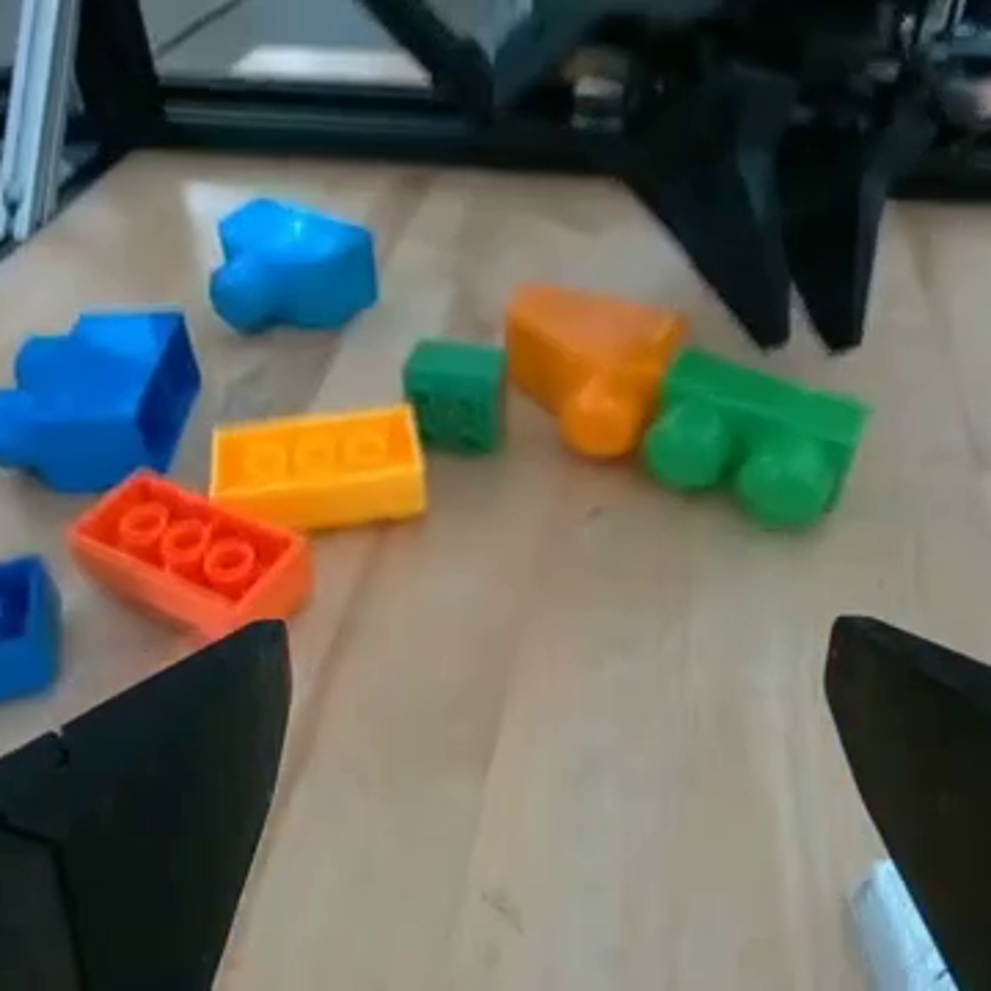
Project the fingertip-to-green brick seen at (455,373) vector onto the approach axis: how long is it in cm? Digits only.
19.1
how much distance between gripper fingers and the orange brick seen at (595,342)
[cm] Digits only.
20.7
For the next grasp on the green brick seen at (455,373), shift left or shift right?
left
